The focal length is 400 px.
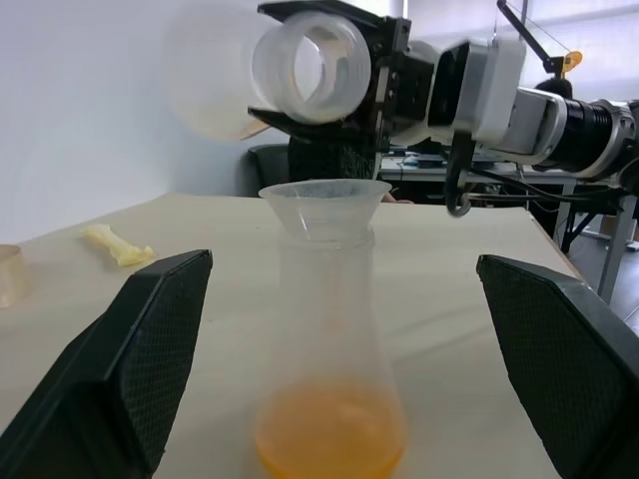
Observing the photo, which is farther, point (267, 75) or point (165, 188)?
point (165, 188)

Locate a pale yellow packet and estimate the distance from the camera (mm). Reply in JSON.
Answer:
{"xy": [118, 246], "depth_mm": 557}

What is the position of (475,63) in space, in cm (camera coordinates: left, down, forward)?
(-7.6, -8.6, 18.9)

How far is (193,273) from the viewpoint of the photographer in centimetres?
8.7

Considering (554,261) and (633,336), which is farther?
(554,261)

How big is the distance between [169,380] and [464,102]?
0.615ft

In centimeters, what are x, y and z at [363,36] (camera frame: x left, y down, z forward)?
(-2.5, -11.2, 21.4)

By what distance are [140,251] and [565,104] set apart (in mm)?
498

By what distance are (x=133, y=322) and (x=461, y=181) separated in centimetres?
19.1

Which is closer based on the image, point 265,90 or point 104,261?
point 265,90

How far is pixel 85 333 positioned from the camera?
0.06 meters

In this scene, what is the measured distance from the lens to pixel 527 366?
0.257 ft

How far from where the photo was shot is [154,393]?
6.7 centimetres

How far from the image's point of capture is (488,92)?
18.7 cm

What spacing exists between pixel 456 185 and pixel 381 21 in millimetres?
98

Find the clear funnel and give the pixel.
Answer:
(324, 209)

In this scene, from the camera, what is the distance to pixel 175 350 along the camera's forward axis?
7.6 centimetres

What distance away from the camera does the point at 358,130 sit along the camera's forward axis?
0.743ft

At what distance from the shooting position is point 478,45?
0.19 meters
